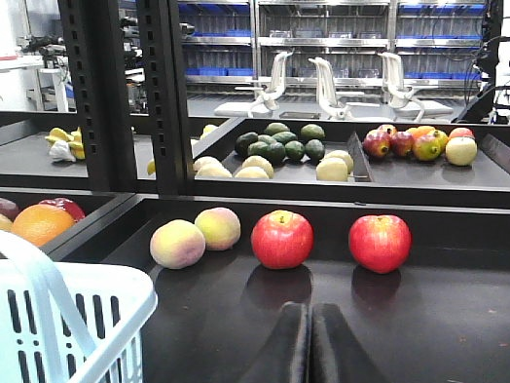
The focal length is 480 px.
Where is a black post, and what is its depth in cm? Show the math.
Pixel: (91, 31)
Edge pixels: (75, 99), (126, 91)
Size in the image = sqrt((126 - 75)^2 + (99 - 91)^2) = 52 px
True size ≈ 9.1 cm
Distance from the camera = focal length * true size / size in the image = 480 * 9.1 / 52 = 84.0 cm
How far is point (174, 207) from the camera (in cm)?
87.6
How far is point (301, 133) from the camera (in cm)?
155.5
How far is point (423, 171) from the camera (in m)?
1.303
